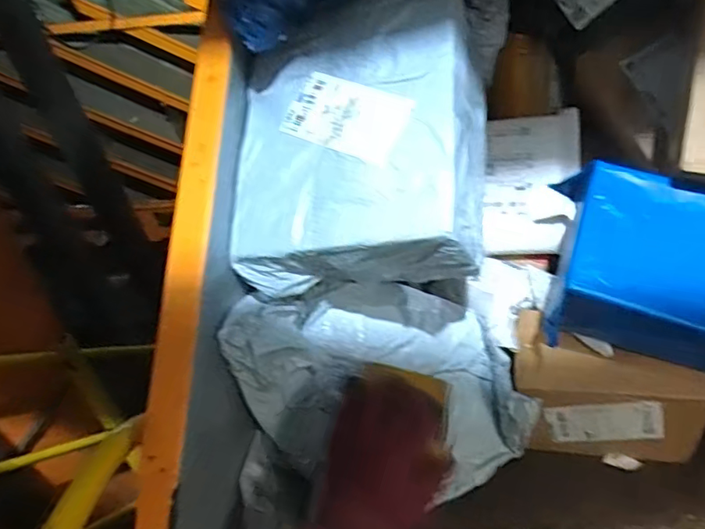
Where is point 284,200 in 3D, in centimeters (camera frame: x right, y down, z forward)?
(-6.3, -6.2, 53.8)

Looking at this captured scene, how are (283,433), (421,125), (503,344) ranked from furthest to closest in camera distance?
(503,344)
(283,433)
(421,125)

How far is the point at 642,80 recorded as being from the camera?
65.7 centimetres

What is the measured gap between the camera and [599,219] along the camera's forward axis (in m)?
0.55

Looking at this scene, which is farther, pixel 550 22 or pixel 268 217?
pixel 550 22

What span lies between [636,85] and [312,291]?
0.48 metres

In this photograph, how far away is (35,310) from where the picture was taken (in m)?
1.83

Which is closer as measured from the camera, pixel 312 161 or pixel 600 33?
pixel 312 161

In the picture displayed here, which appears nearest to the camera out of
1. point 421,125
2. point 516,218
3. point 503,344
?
point 421,125

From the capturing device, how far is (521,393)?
60.4cm

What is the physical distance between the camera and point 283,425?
0.58 metres

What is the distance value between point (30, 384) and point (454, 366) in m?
1.18

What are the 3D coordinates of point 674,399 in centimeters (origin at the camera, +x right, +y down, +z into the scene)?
(34.6, 14.5, 55.9)

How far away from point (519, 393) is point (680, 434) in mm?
195

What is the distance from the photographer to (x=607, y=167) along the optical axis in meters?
0.57

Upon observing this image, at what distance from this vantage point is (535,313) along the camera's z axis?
2.169 feet

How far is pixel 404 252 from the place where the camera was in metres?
0.51

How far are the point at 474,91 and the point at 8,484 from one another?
1458 millimetres

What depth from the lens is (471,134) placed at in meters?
0.55

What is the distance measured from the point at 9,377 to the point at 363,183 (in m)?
1.21

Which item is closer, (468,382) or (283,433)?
(283,433)

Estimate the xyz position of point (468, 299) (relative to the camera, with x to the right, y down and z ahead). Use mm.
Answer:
(147, 44, 684)

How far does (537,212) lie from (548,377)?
0.22 metres
